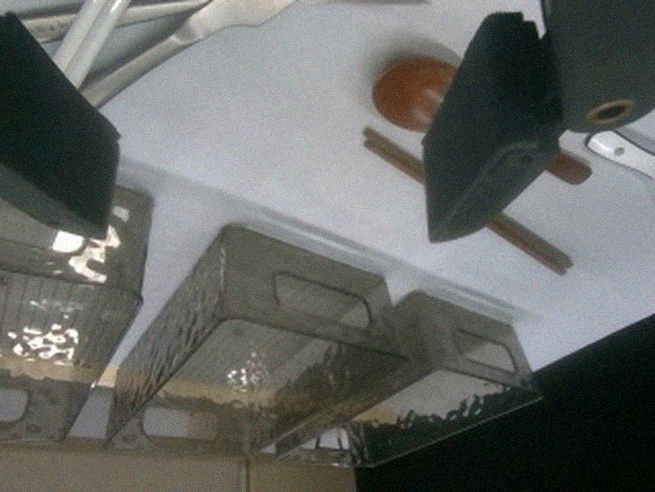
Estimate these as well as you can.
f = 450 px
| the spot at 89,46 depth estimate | 201 mm |
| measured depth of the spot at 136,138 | 245 mm |
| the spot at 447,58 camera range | 234 mm |
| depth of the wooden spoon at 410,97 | 228 mm |
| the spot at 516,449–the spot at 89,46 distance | 735 mm |
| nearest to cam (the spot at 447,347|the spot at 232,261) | the spot at 232,261 |
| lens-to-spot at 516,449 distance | 676 mm |
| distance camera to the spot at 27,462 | 493 mm |
